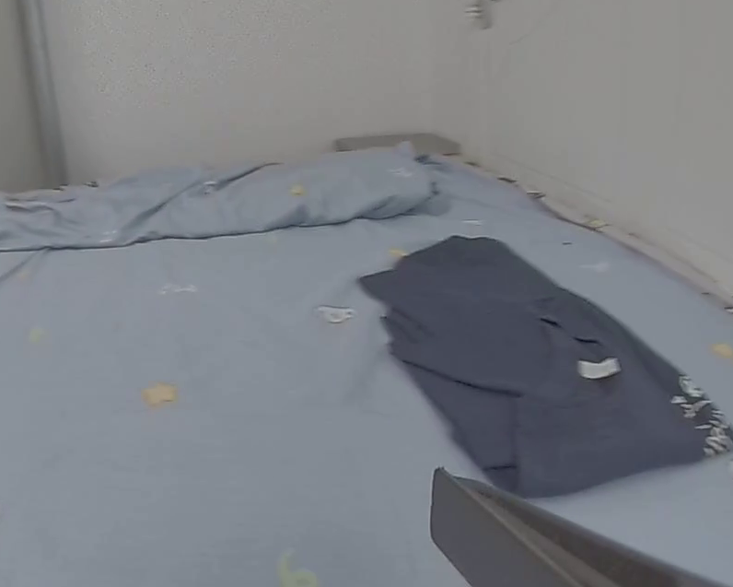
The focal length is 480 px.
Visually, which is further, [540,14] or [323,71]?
[323,71]

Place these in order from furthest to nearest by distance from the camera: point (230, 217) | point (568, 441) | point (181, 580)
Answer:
point (230, 217) > point (568, 441) > point (181, 580)

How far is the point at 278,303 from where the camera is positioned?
59.7cm

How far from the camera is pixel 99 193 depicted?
2.997ft

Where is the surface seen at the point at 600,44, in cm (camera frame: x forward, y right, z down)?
(82.2, 45.7, -43.2)

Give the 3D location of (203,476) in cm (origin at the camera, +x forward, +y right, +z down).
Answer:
(33.3, -11.4, 14.0)

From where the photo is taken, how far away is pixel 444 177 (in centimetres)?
119.7

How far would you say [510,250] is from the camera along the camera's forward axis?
0.751 metres

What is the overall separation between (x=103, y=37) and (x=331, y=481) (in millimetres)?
1852

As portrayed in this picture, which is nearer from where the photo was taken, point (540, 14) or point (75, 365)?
point (75, 365)

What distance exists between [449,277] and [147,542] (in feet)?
1.615

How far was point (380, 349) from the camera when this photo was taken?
1.695 ft

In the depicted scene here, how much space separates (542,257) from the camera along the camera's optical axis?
755 mm

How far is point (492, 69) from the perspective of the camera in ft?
4.032

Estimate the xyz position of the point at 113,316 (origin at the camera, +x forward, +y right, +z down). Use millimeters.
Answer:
(543, -313, 33)

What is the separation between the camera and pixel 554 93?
3.264 feet

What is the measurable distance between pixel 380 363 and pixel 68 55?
5.898ft

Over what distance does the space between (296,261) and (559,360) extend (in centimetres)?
40.2

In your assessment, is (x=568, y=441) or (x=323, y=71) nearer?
(x=568, y=441)

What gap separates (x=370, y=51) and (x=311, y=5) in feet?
0.933

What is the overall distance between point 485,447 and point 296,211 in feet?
1.988

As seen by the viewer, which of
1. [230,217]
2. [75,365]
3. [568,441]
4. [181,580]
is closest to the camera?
[181,580]

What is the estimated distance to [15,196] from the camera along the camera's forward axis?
909 millimetres
